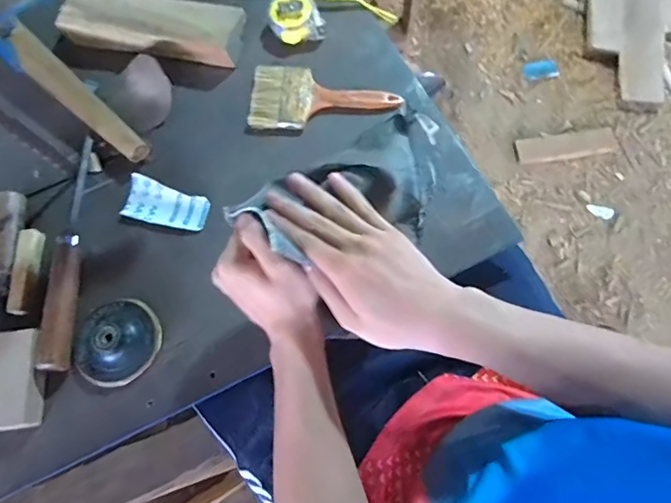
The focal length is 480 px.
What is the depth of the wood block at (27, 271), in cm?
54.7
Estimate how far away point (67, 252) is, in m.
0.533
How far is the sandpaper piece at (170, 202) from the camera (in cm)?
58.4
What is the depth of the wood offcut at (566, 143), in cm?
144.4
